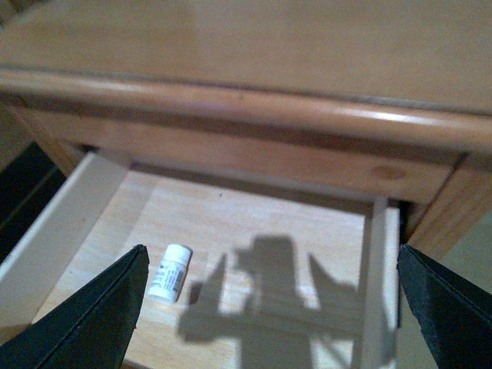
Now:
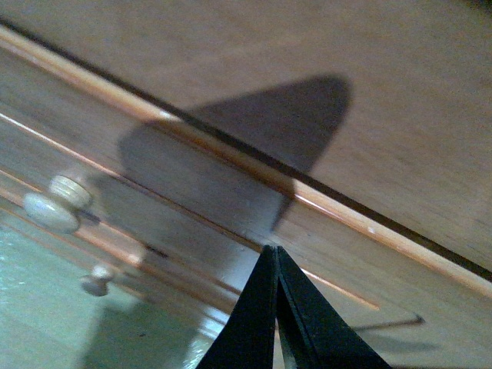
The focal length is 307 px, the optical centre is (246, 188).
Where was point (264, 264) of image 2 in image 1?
on the gripper
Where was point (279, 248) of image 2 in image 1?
on the gripper
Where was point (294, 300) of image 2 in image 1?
on the gripper
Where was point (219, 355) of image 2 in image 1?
on the gripper
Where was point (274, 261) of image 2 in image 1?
on the gripper
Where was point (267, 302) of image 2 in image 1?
on the gripper
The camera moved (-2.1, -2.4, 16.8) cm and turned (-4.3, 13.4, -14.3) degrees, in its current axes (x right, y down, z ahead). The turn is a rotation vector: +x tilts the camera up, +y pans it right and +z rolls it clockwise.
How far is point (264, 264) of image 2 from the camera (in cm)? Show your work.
In image 1: it moves with the camera, so can't triangulate
Depth ≈ 8.6 cm
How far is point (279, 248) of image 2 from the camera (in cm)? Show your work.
In image 1: it moves with the camera, so can't triangulate
Depth ≈ 8.3 cm
